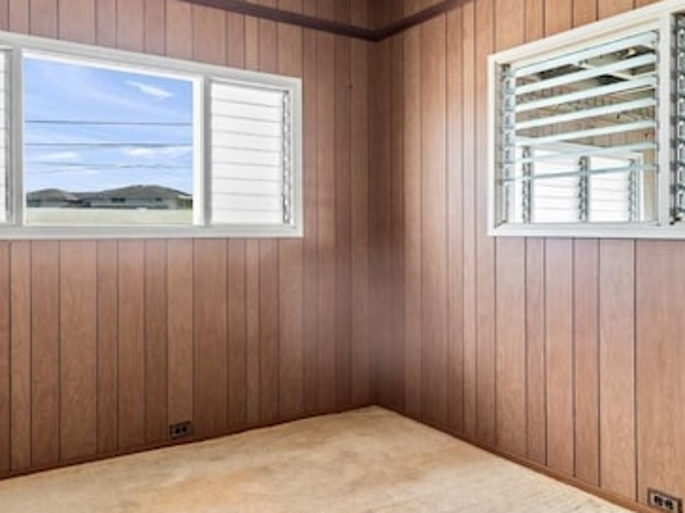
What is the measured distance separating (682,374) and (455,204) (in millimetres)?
1377

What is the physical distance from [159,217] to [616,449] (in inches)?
95.7

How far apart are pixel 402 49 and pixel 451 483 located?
2500 millimetres

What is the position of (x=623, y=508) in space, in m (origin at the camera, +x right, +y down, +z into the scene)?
(1.16, 1.05, 2.62)

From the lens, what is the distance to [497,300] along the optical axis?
3195mm

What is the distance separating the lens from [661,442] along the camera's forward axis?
8.32 ft

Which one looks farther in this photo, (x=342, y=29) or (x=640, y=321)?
(x=342, y=29)

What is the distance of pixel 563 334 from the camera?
114 inches

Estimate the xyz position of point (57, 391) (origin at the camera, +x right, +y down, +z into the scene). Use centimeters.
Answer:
(-140, 66, 277)

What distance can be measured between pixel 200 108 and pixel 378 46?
1.33m

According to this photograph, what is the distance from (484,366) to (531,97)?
56.7 inches

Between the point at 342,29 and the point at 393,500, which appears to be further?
the point at 342,29

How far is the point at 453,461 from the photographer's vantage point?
10.1 ft

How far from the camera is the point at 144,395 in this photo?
3.05m

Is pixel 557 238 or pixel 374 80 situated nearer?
pixel 557 238

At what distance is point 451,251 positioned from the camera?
343 cm

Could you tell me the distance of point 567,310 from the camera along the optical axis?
113 inches

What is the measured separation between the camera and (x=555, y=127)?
3270mm

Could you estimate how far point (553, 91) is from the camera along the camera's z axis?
3.13 m

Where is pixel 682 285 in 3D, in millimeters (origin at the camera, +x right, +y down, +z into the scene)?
(1311, 112, 2466)

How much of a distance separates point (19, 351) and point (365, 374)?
2.12 m
